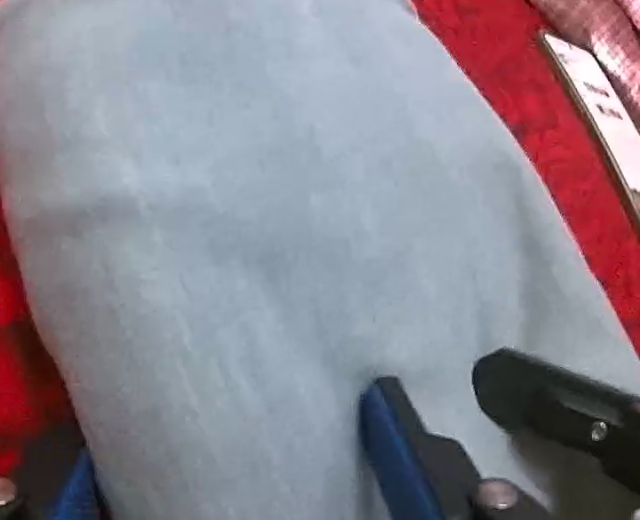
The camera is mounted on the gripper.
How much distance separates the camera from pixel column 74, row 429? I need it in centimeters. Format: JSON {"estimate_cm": 9.3}
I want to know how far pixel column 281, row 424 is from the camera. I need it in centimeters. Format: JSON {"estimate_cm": 9.9}
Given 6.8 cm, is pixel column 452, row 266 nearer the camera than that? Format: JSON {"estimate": false}
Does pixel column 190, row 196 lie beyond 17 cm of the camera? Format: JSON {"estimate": false}
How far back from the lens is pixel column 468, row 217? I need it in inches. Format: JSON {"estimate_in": 5.9}
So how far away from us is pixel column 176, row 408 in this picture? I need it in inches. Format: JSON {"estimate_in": 3.6}
